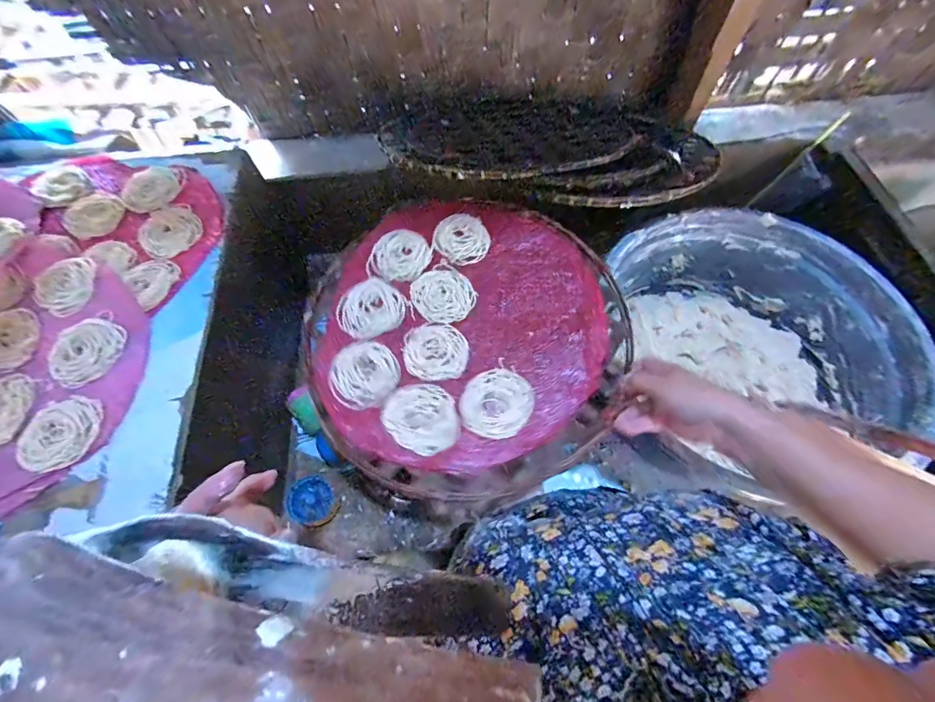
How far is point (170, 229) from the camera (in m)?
0.502
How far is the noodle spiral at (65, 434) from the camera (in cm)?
39.3
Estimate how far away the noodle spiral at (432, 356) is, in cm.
46.2
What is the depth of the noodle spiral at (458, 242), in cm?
52.8
